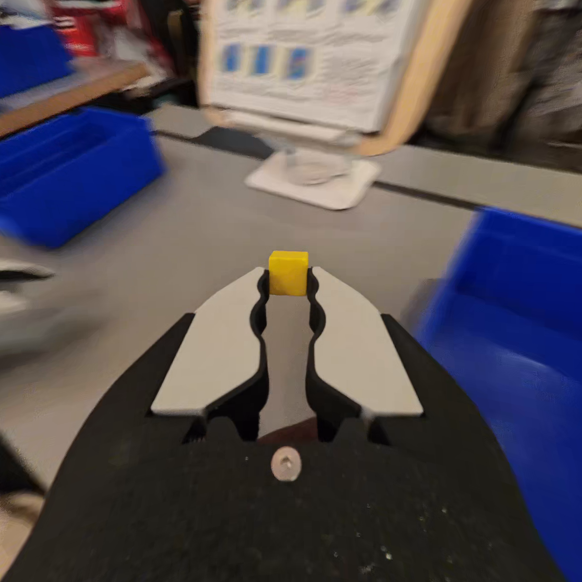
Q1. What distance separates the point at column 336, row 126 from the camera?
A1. 33.2 centimeters

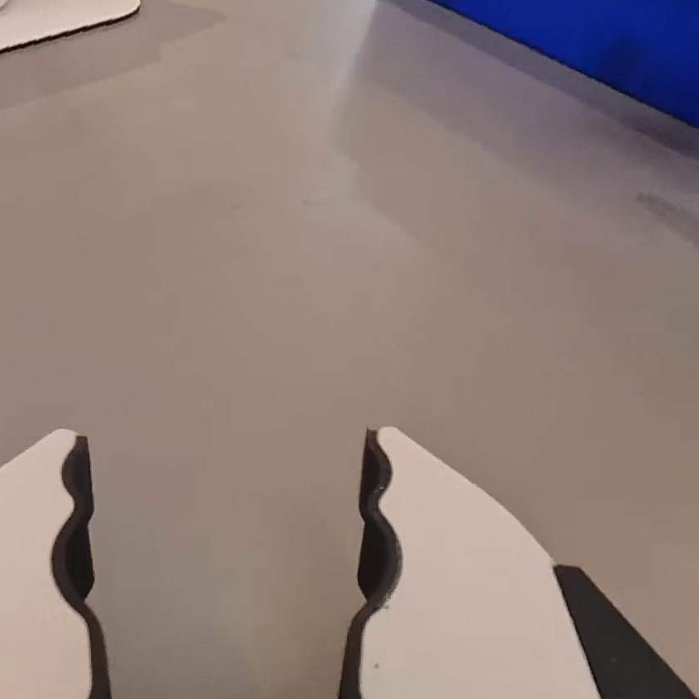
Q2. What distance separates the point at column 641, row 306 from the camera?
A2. 30.6 centimeters

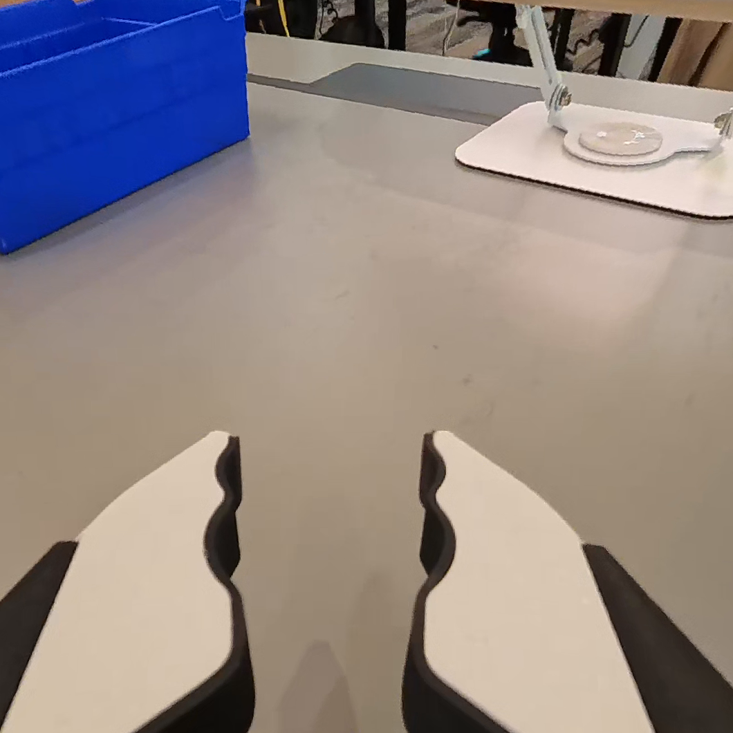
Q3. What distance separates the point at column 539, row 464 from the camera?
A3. 24.8 centimeters

